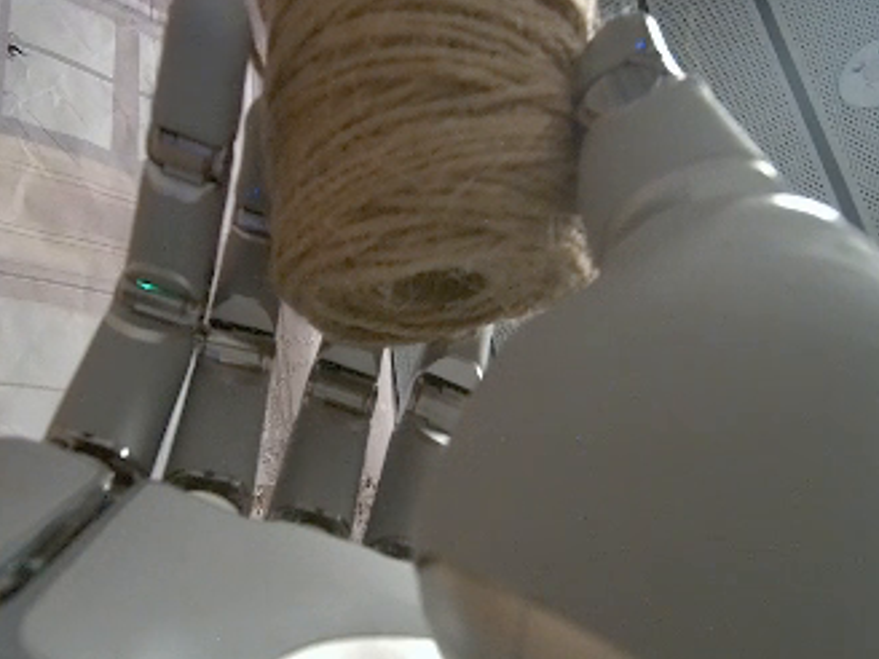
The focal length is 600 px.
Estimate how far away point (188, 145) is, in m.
0.101
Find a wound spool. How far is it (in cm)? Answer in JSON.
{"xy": [419, 105], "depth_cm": 9.1}
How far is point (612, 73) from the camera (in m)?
0.092
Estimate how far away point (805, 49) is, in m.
1.137
